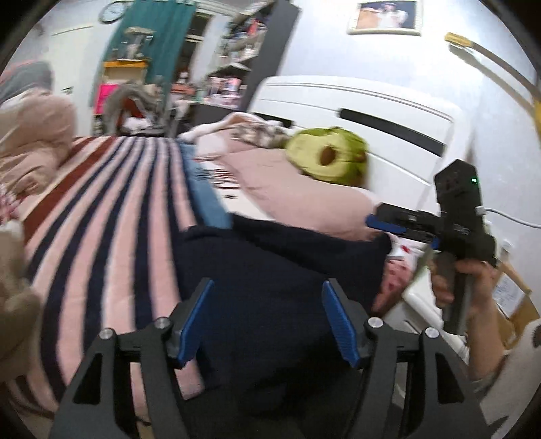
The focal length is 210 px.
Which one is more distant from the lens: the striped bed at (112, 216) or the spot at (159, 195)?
the spot at (159, 195)
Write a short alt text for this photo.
A dark garment lies on a bed with striped bedding while a hand holds a black device at the right.
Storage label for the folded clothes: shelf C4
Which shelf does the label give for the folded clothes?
The label says the folded clothes go on shelf C4.
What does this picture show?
A gripper reaches toward dark clothing on a striped bed in a bedroom, with a green avocado-like cushion near the white headboard and a hand holding a black device on the right.
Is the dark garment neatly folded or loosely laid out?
Loosely laid out
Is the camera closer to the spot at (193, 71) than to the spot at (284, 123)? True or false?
false
